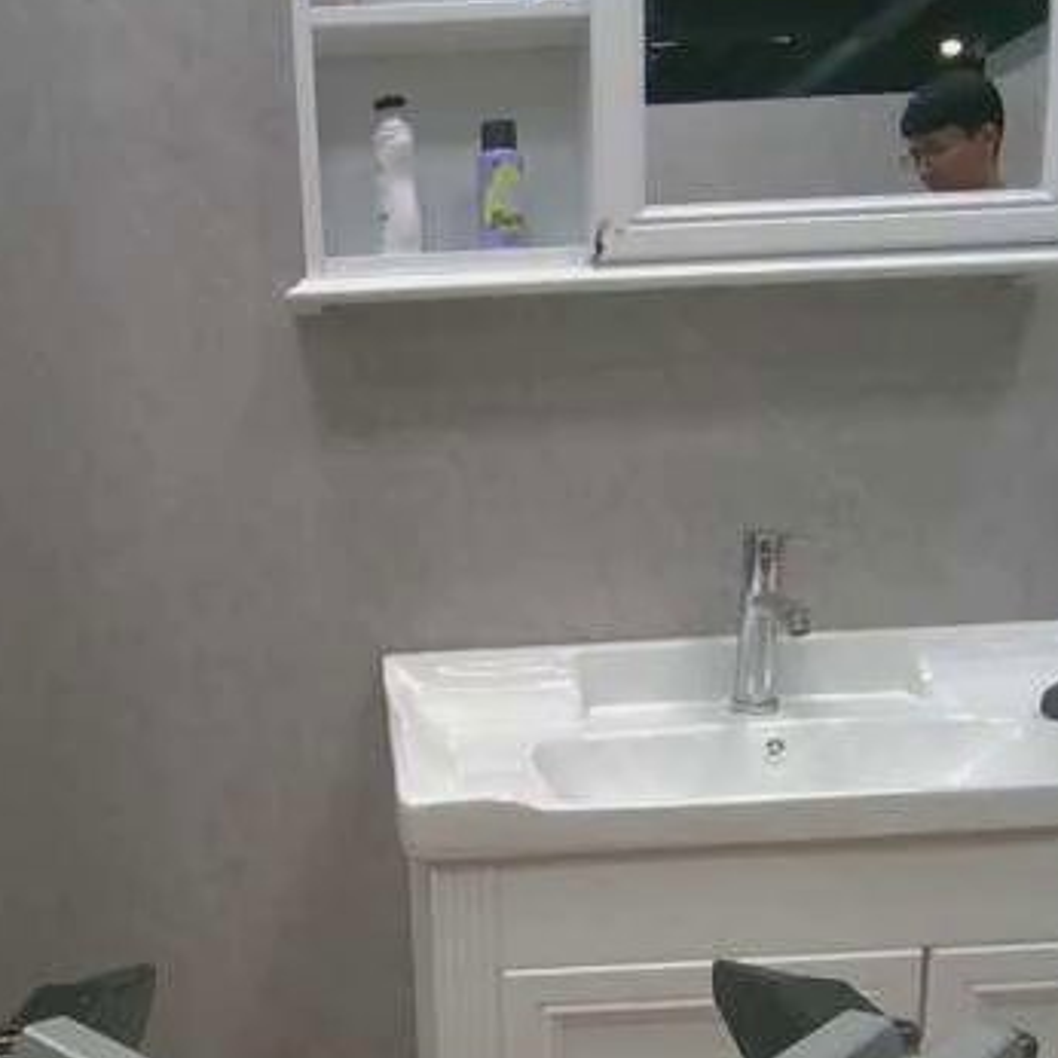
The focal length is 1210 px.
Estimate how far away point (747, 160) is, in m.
0.148
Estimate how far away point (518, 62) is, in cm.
14.8
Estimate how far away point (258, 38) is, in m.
0.143
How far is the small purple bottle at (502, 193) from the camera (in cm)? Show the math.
Real span ≈ 1.5 cm
Edges: (499, 120), (505, 245)
Apparent span = √((505 - 499)² + (245 - 120)²) = 125 px
Depth = focal length × real span / apparent span = 1210 × 1.5 / 125 = 14.5 cm
